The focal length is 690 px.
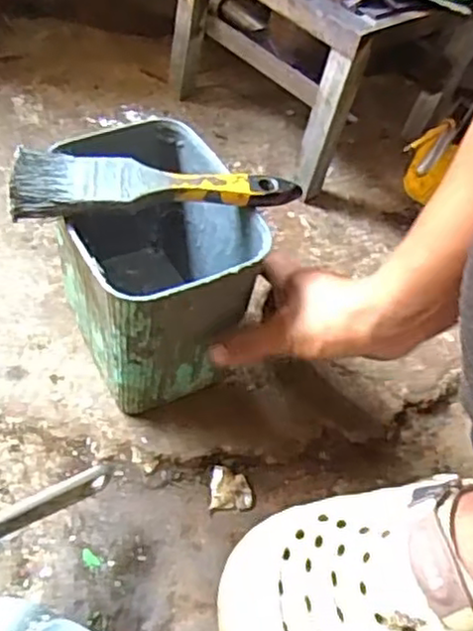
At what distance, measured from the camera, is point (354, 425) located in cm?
57.6

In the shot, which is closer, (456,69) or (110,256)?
(110,256)

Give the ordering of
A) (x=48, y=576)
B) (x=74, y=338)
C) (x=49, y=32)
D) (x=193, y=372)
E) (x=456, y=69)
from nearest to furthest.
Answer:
(x=48, y=576)
(x=193, y=372)
(x=74, y=338)
(x=456, y=69)
(x=49, y=32)

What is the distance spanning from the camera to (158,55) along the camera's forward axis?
2.920ft

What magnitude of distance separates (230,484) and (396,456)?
14.2 cm

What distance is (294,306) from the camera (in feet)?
1.565

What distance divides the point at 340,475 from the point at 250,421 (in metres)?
0.081

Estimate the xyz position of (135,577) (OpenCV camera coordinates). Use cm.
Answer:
(-7.1, 17.4, 48.7)

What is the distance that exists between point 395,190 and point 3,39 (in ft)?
1.781

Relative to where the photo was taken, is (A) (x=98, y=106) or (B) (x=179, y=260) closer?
(B) (x=179, y=260)

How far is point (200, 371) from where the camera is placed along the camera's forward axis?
1.732 feet

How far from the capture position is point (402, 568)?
46.3cm

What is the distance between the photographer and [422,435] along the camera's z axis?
0.607 metres

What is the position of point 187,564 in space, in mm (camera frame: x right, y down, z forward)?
(-37, 168, 501)

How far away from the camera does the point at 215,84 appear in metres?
0.865

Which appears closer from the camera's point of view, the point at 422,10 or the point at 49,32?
the point at 422,10

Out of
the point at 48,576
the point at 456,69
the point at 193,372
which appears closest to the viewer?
the point at 48,576

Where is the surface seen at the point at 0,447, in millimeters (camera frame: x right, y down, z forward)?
(-181, 99, 522)

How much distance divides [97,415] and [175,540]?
10.7cm

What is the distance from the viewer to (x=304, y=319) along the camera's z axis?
0.465 metres

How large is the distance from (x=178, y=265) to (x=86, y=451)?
19.1 cm

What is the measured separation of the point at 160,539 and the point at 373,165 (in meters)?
0.493

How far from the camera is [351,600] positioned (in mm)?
455
